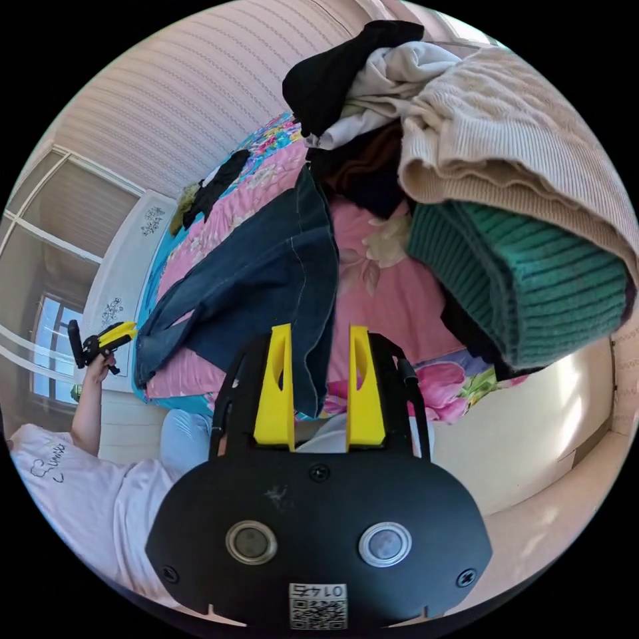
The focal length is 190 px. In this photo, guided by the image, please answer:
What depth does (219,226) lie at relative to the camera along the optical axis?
0.567m

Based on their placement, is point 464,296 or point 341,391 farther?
point 341,391

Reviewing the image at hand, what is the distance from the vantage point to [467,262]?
0.435 ft

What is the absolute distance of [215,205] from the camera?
0.661 m

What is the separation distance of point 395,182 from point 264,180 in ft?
1.563

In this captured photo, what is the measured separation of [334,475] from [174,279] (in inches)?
38.57

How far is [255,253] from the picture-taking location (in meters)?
0.364

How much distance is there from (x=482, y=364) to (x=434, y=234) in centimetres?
16.2

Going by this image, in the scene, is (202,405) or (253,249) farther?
(202,405)

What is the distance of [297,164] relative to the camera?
422 mm

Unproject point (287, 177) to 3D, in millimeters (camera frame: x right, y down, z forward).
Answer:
(-96, -412, 421)

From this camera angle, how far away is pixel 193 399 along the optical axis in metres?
0.456

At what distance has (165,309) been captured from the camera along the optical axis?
2.036 ft

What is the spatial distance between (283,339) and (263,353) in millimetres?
14

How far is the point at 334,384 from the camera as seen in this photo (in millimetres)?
246

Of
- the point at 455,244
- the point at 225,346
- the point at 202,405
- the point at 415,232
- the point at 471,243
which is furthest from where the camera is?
the point at 202,405

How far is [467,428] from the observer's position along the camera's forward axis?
53.2 centimetres

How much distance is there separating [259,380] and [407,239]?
0.241 metres

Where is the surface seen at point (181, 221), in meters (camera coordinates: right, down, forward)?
(-1.015, -0.754, 1.005)

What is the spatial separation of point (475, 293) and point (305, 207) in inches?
12.25

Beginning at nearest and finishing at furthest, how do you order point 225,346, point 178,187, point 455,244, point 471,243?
1. point 471,243
2. point 455,244
3. point 225,346
4. point 178,187

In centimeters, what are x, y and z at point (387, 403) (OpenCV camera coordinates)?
(2.7, 3.1, 6.9)

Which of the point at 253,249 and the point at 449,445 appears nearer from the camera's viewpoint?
the point at 253,249
